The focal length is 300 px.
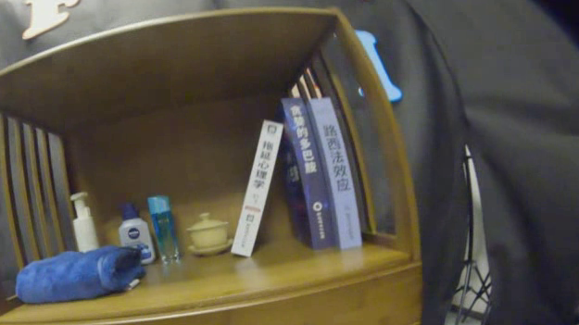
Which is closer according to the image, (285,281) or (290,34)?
(285,281)

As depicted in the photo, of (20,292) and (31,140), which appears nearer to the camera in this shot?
(20,292)

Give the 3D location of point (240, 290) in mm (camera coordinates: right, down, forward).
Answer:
(-47, 148, 280)

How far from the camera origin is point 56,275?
272 millimetres

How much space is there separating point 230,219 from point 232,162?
5.63 inches

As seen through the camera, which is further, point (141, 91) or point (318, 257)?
point (141, 91)

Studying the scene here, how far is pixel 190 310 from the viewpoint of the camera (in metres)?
0.247

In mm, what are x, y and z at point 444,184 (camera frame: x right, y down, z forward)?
(524, 44, 930)

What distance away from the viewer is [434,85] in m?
0.990

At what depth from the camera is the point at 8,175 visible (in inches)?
12.88

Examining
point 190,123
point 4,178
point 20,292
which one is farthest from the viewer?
point 190,123

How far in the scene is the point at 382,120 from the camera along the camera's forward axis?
37.4cm

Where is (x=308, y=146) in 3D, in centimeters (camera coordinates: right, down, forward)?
(2.9, -2.9, 47.2)

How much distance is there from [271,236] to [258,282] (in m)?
0.309

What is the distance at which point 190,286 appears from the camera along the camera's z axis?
313 mm

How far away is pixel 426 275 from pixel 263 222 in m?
0.634

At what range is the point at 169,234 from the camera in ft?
1.670

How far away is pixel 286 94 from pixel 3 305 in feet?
2.335

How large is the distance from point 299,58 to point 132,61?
28.8 cm

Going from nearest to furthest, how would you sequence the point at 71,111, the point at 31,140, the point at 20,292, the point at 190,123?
the point at 20,292 → the point at 31,140 → the point at 71,111 → the point at 190,123

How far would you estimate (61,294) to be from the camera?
0.265 m

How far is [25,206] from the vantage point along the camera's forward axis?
353 mm

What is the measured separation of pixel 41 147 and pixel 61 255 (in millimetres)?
281
